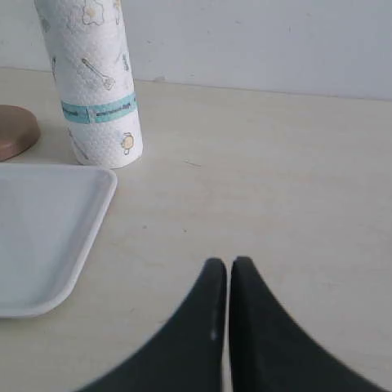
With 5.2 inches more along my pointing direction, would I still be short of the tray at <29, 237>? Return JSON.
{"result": true}

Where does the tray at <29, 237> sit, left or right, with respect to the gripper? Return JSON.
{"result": "left"}

